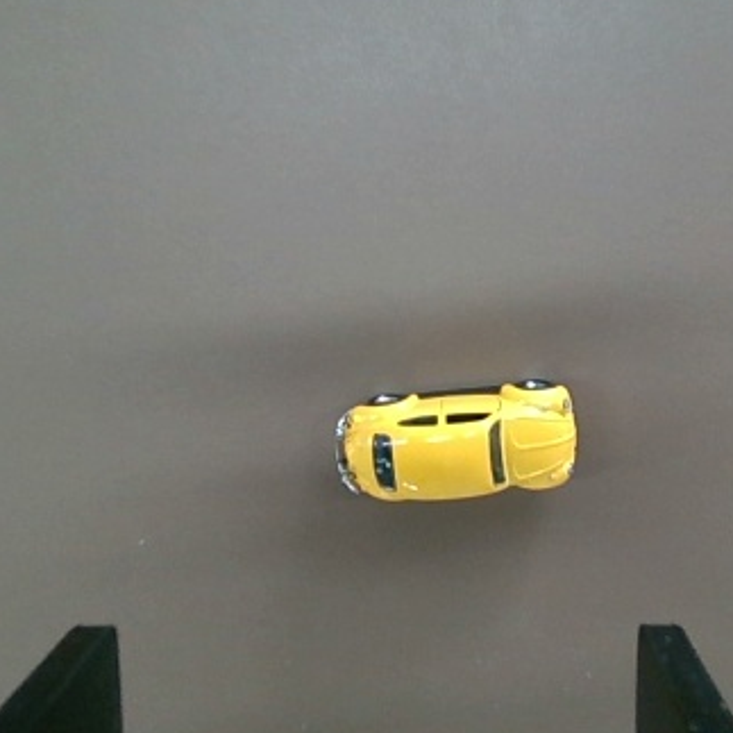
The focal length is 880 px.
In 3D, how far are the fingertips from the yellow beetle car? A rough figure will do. about 0.22 m
